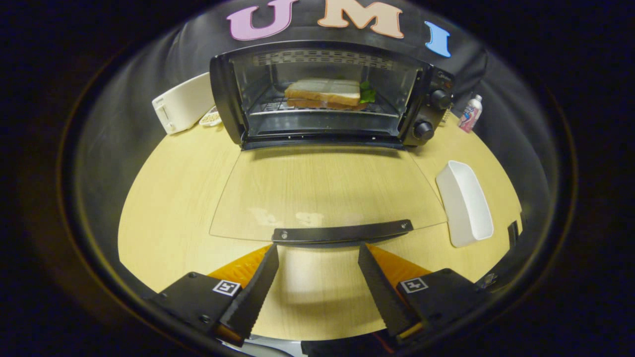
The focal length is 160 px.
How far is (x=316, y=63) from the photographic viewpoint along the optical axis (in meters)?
0.262

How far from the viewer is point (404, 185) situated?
0.214 meters

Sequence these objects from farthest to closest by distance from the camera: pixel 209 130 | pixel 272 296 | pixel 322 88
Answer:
pixel 209 130
pixel 322 88
pixel 272 296

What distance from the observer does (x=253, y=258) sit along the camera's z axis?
0.362 ft

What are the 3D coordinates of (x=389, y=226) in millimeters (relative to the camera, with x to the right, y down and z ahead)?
(73, 50, 158)

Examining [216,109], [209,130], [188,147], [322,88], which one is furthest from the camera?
[216,109]

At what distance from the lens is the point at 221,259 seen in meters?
0.142

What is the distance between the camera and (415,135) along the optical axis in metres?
0.220

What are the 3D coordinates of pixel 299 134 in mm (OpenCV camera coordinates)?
(-32, -86, 230)

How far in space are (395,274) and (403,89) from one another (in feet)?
0.892

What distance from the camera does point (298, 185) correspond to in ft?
0.690

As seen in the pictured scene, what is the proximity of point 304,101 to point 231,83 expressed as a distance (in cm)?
10.8

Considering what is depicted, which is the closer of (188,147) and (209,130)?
(188,147)

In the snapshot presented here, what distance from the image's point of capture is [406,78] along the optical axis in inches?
6.53

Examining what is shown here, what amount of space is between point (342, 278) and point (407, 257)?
79 mm

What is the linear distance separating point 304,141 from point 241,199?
5.12 inches

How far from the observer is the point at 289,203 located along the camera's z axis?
0.632ft

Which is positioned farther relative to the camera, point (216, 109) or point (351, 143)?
point (216, 109)

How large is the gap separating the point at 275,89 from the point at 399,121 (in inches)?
11.53

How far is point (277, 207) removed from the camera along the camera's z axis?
189 millimetres

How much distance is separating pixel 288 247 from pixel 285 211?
0.158ft

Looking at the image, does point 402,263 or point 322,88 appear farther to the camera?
point 322,88

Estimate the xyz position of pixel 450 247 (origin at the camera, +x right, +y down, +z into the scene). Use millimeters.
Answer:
(172, 95, 149)
